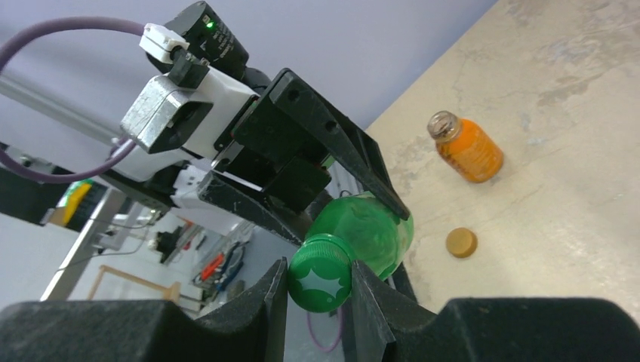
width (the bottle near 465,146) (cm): 5.9
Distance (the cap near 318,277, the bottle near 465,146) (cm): 35.2
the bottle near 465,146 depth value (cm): 41.9
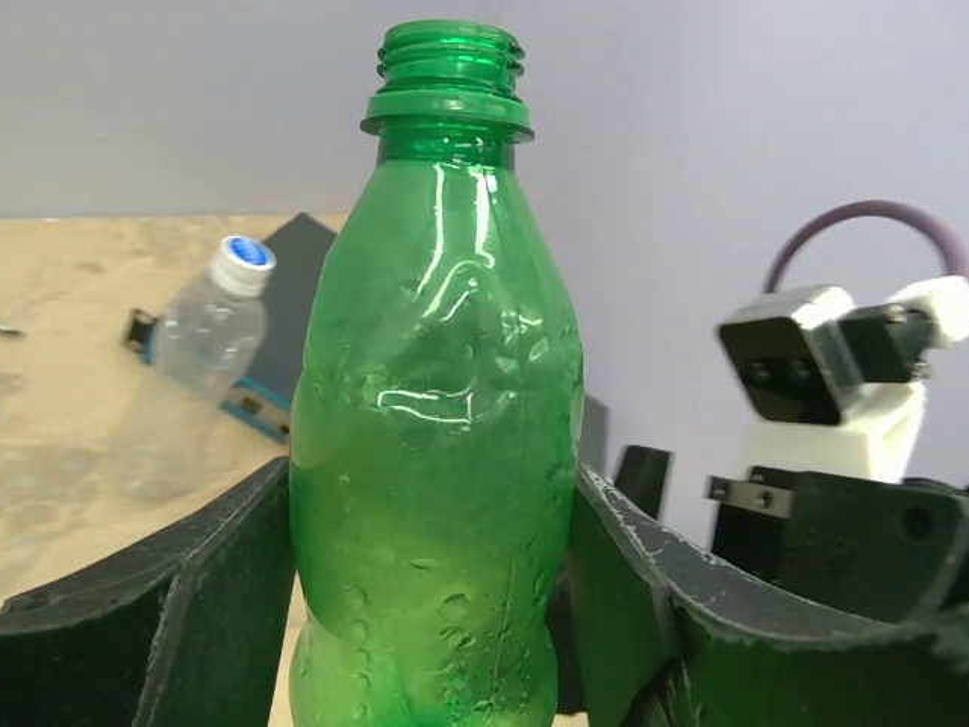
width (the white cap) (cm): 3.0
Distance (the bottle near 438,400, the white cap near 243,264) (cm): 29.0
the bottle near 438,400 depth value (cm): 10.9
